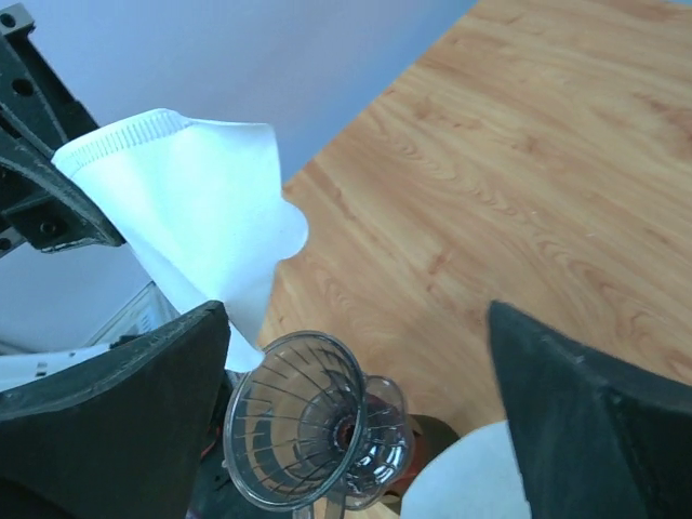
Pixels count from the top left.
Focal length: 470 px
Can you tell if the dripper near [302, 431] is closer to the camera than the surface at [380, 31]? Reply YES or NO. YES
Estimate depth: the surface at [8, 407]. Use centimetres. 7 cm
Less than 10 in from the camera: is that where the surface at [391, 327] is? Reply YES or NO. NO
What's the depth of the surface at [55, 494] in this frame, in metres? 0.07 m
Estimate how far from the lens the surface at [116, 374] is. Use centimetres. 9 cm
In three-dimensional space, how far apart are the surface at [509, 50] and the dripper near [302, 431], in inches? 23 in
